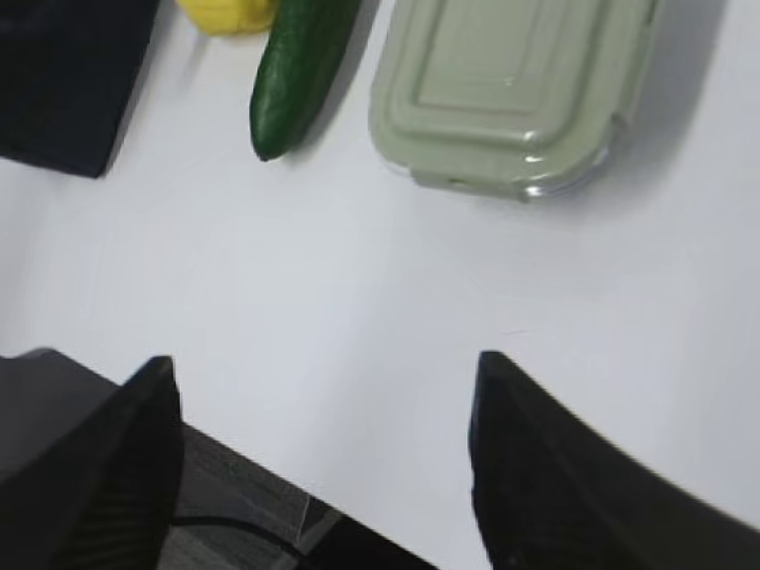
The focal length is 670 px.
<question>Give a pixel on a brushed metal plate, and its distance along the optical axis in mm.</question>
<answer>No brushed metal plate in view.</answer>
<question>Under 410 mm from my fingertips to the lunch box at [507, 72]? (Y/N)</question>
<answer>Y.</answer>
